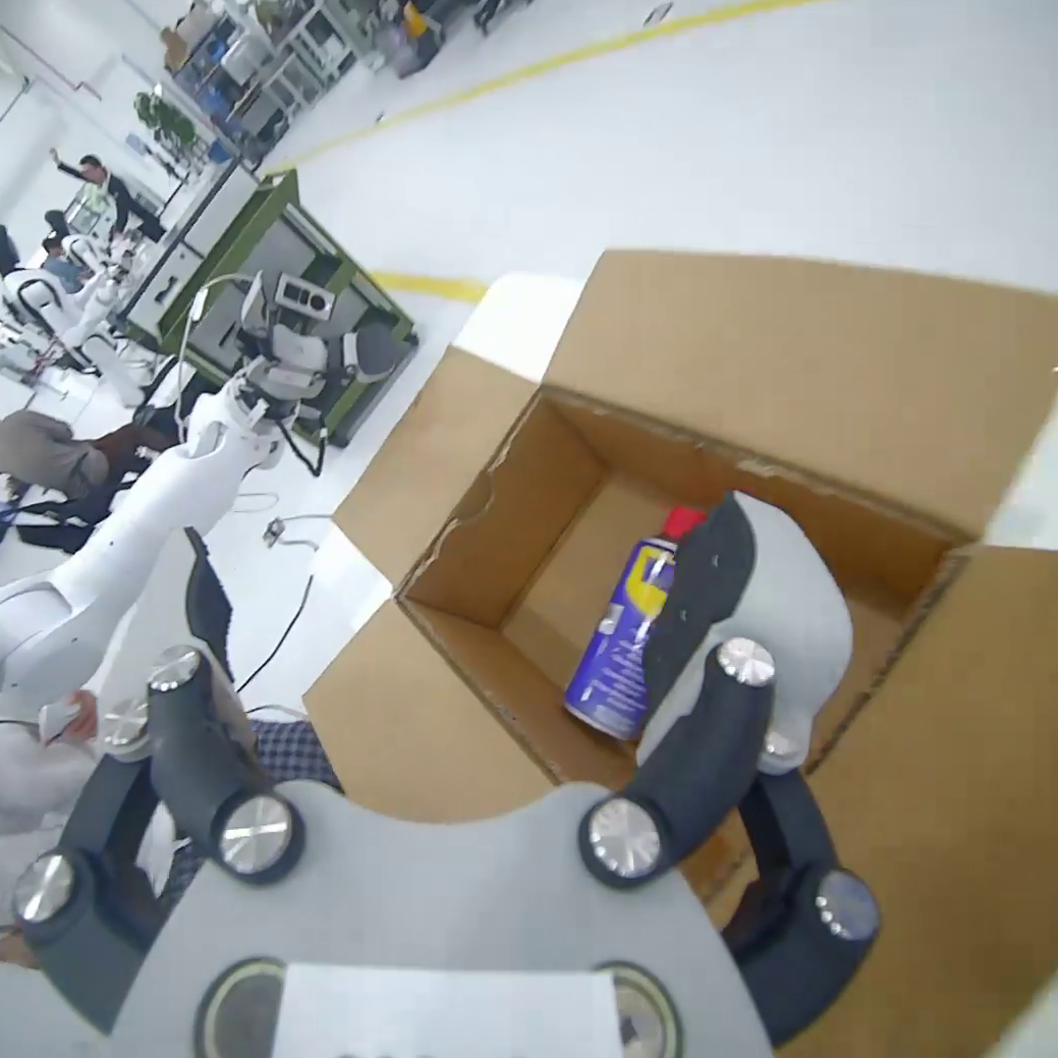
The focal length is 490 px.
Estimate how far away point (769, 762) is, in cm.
7.3
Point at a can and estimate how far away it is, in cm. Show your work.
Pixel: (620, 646)
Opposite edges: (597, 730), (653, 537)
Size in pixels = sqrt((653 - 597)^2 + (730 - 537)^2) = 201 px
True size ≈ 15.5 cm
Distance = focal length * true size / size in pixels = 490 * 15.5 / 201 = 37.8 cm
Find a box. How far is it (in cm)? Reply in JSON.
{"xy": [795, 349], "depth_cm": 27.7}
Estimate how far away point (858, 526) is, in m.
0.26
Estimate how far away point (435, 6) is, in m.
3.28
